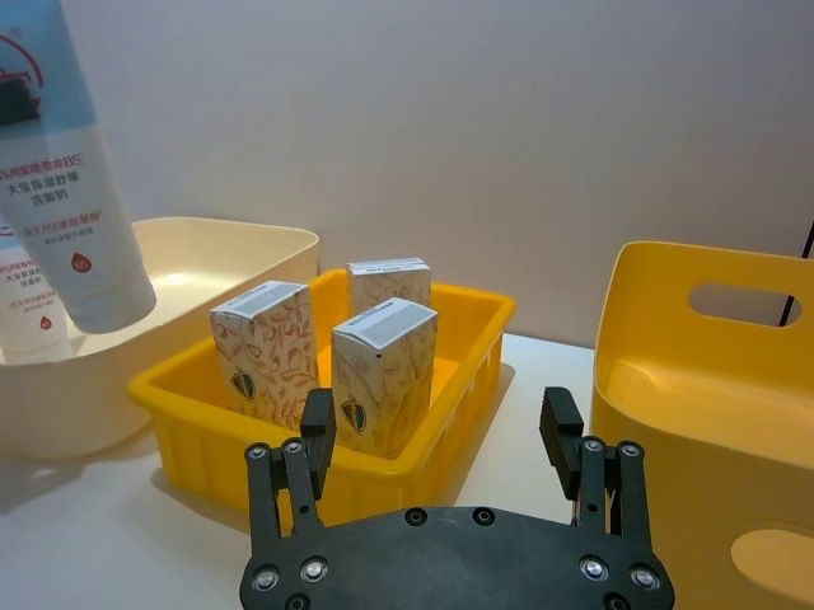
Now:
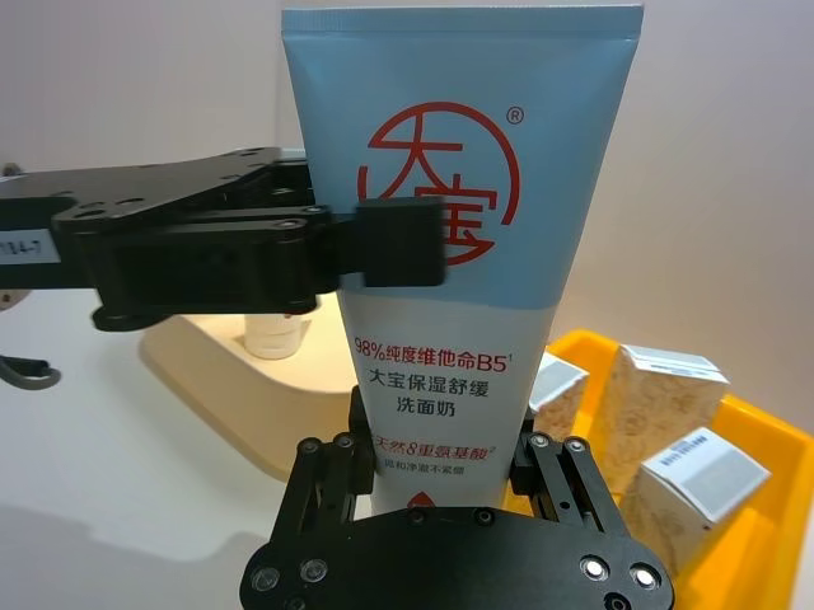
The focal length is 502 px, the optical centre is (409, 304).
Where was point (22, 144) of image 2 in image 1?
out of view
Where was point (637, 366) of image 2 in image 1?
[355, 273]
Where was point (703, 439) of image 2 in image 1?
[390, 304]
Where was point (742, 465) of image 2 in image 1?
[416, 312]
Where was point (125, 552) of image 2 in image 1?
out of view
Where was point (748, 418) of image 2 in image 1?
[465, 298]
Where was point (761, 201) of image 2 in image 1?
[442, 130]
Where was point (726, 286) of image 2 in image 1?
[442, 205]
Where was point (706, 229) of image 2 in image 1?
[414, 163]
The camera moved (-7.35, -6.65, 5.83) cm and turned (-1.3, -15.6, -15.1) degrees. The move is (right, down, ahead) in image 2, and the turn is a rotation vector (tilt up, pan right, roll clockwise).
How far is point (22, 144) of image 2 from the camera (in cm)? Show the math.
Match in image 1: out of view, so can't triangulate
Depth ≈ 69.8 cm
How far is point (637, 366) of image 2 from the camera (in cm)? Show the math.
Match in image 1: (355, 273)
Lens distortion: small
Corrected for the turn = (355, 273) rotated by (1.3, 15.6, 15.1) degrees = (503, 266)
Disparity in x = 503 - 637 = -134 px
Pixels from centre = 503 - 409 = 94 px
Depth = (focal length · move right - pixels from centre · move ahead) / disparity = (502 · (-7.35) - 94 · 5.83) / (-134) = (-3689.7 - 548.02) / (-134) = -4237.72 / (-134) = 31.6 cm
